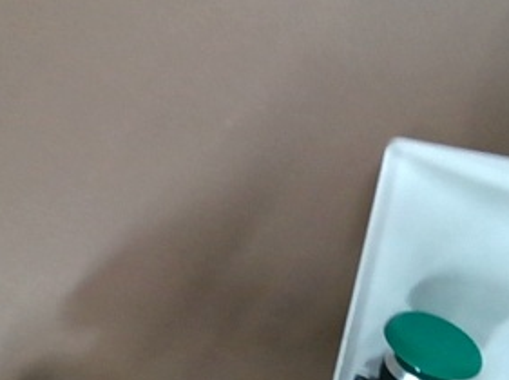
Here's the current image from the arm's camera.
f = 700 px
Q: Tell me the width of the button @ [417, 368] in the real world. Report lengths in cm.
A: 3.6
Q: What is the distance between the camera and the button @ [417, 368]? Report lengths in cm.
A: 26.0
